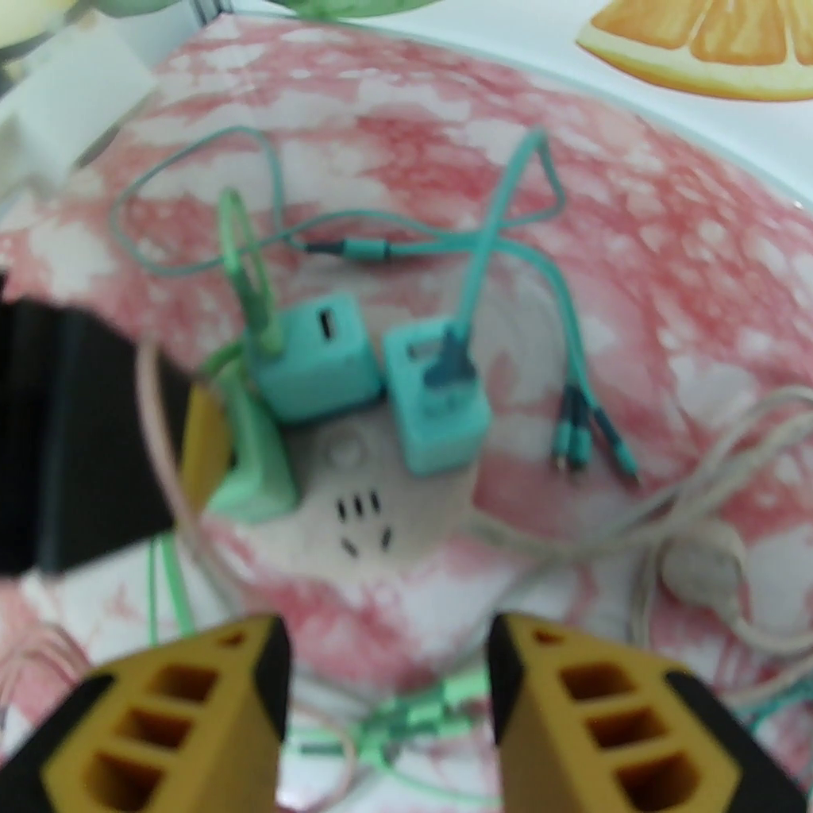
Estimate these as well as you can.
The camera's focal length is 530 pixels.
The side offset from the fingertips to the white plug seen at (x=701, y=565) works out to 11.6 cm to the right.
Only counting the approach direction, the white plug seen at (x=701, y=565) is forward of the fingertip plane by 5.7 cm.
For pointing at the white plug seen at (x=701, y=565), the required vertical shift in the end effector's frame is down.
